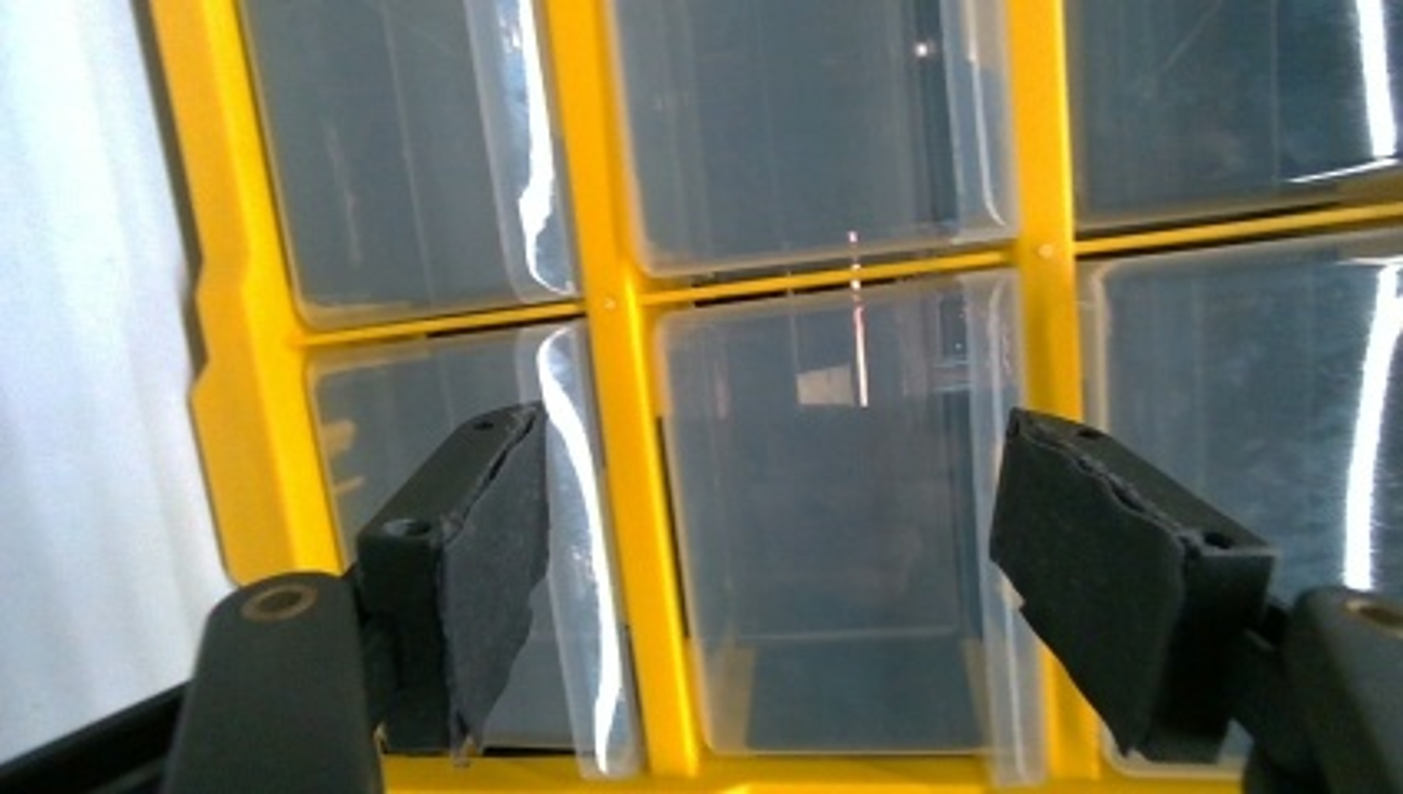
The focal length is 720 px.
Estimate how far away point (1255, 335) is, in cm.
14.6
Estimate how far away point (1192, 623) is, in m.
0.067
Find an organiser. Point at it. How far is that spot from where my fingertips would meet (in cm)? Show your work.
Where the fingertips would meet: pixel (757, 439), depth ≈ 11.2 cm
Organiser: pixel (815, 107), depth ≈ 15.4 cm
Forward = object depth − fingertip depth = 15.4 − 11.2 = 4.2 cm
Right of the fingertips ≈ 1.6 cm
Down from the fingertips ≈ -6.9 cm
Distance = √(forward² + right² + down²) = √(4.2² + 1.6² + (-6.9)²) = 8.2 cm
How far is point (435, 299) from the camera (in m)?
0.182
